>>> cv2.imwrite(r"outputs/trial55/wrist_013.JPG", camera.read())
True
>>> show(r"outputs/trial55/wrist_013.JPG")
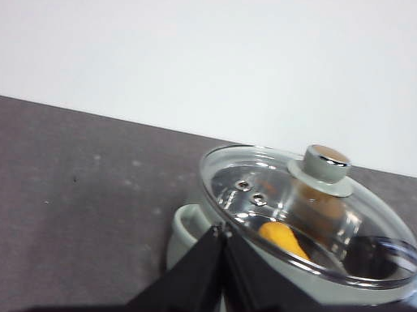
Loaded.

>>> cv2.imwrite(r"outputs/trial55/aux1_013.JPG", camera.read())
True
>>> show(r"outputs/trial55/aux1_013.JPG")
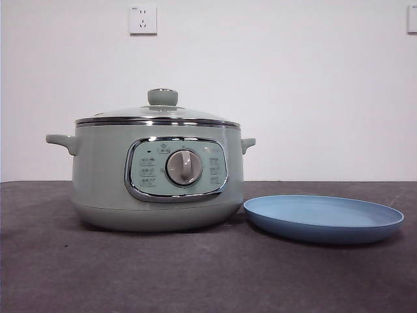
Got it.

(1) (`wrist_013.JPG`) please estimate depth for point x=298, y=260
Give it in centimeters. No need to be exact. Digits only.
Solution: 28
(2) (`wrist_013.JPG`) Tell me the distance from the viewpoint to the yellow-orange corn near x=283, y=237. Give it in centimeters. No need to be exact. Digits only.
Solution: 39
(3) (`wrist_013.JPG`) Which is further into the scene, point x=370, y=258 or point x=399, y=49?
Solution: point x=399, y=49
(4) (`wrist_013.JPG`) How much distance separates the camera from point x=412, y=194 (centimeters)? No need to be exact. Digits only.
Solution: 92
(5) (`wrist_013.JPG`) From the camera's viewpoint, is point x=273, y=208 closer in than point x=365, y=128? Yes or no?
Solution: yes
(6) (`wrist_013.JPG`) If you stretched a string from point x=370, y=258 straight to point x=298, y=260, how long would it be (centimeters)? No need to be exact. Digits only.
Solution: 17
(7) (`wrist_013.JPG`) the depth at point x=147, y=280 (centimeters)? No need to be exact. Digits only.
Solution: 41
